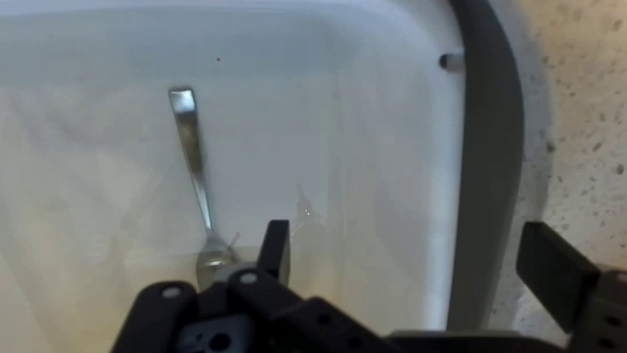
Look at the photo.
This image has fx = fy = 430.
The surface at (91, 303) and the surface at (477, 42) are 37cm apart.
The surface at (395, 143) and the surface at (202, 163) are 18cm apart.
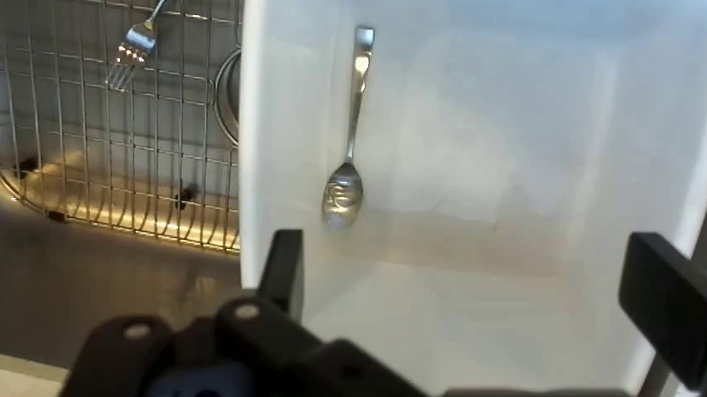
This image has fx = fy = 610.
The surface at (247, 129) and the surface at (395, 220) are 24cm apart.
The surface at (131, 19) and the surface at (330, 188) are 27cm apart.
